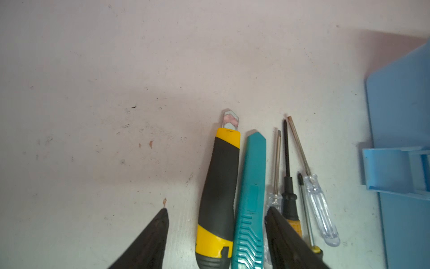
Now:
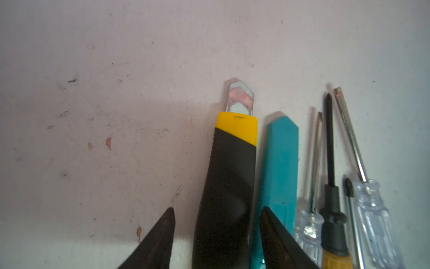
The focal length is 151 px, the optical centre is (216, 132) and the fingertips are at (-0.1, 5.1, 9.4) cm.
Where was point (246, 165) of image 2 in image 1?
[233, 162]
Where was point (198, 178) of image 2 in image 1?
[203, 169]
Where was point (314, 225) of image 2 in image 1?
[276, 200]
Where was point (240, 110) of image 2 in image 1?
[230, 127]
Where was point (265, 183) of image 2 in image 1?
[245, 173]
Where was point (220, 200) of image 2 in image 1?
[217, 180]
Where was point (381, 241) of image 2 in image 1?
[322, 214]
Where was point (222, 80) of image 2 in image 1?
[220, 109]
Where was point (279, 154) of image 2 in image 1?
[254, 156]
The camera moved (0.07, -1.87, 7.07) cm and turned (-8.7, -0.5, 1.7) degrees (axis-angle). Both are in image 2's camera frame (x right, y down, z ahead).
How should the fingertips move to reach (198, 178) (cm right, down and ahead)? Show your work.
Match in image 1: (203, 169)
Lens distortion: small
With the camera's turn undone = (203, 169) rotated by (8.7, 0.5, -1.7) degrees = (205, 146)
Shift in y = 146 − 178 = -32 px
Pixels from centre = 146 − 132 = 14 px
Depth = (focal length × move down − pixels from centre × move ahead) / shift = (151 × (-1.87) − 14 × 7.07) / (-32) = (-282.37 − 98.98) / (-32) = -381.35 / (-32) = 11.9 cm
Right of the camera = (x − centre x) × depth / focal length = (198 − 216) × 11.9 / 151 = -1.4 cm
Down from the camera = (y − centre y) × depth / focal length = (178 − 132) × 11.9 / 151 = 3.6 cm
From the fingertips = (right, down, depth) − fingertips = (-1.4, 3.6, 11.9) − (-0.1, 5.1, 9.4) = (-1.3, -1.5, 2.5) cm
Between the fingers? no
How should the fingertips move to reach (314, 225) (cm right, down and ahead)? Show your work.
Match in image 1: (276, 200)
Lens distortion: small
With the camera's turn undone = (276, 200) rotated by (8.7, 0.5, -1.7) degrees = (276, 172)
Shift in y = 172 − 225 = -53 px
Pixels from centre = 172 − 132 = 40 px
Depth = (focal length × move down − pixels from centre × move ahead) / shift = (151 × (-1.87) − 40 × 7.07) / (-53) = (-282.37 − 282.8) / (-53) = -565.17 / (-53) = 10.7 cm
Right of the camera ≈ 6.9 cm
Down from the camera ≈ 6.2 cm
From the fingertips = (right, down, depth) − fingertips = (6.9, 6.2, 10.7) − (-0.1, 5.1, 9.4) = (7.0, 1.1, 1.3) cm
Between the fingers? no
